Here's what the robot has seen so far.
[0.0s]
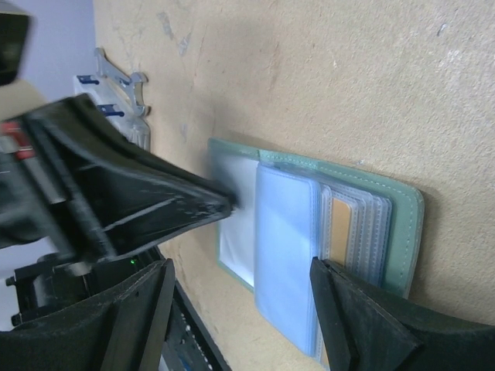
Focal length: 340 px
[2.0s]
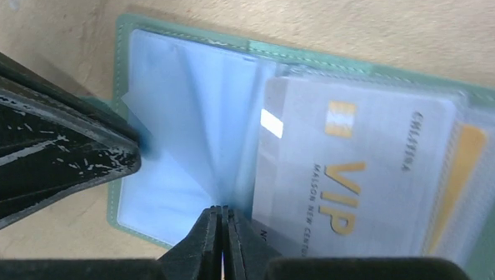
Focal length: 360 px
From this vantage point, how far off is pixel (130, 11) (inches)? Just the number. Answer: 5.9
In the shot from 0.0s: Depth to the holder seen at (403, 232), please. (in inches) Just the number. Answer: 5.1
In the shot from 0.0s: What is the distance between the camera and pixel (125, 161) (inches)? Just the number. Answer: 7.9
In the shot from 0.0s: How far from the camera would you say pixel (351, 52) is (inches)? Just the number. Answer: 5.6
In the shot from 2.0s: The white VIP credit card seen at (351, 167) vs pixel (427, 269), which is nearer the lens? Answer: pixel (427, 269)
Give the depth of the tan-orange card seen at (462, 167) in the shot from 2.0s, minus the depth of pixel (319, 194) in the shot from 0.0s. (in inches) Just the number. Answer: -1.1
